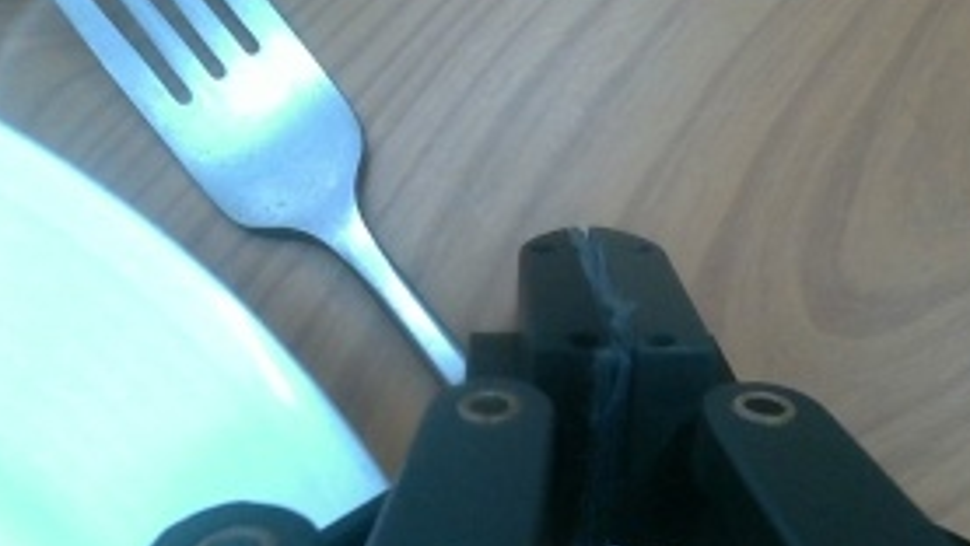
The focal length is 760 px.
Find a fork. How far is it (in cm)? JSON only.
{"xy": [246, 110], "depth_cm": 10.6}
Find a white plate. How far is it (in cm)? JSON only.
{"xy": [50, 397], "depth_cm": 7.9}
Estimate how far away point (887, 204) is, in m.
0.117
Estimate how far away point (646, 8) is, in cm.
11.4
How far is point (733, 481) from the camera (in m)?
0.071
